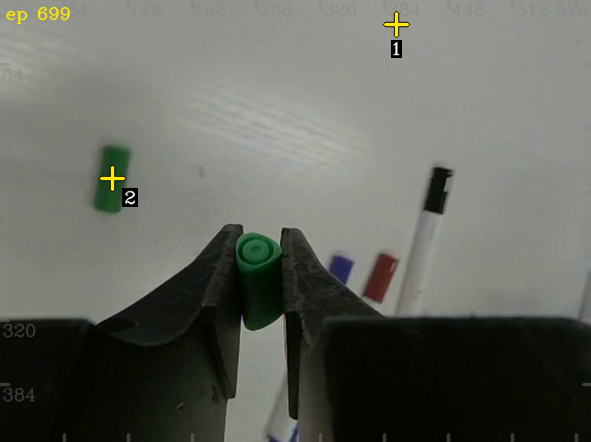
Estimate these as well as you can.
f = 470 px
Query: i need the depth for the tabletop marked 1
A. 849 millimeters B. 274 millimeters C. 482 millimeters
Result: B. 274 millimeters
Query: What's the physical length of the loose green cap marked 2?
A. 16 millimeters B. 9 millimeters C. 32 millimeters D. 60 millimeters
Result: C. 32 millimeters
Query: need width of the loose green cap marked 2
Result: 13 millimeters
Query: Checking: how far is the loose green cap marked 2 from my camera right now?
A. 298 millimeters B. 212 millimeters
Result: B. 212 millimeters
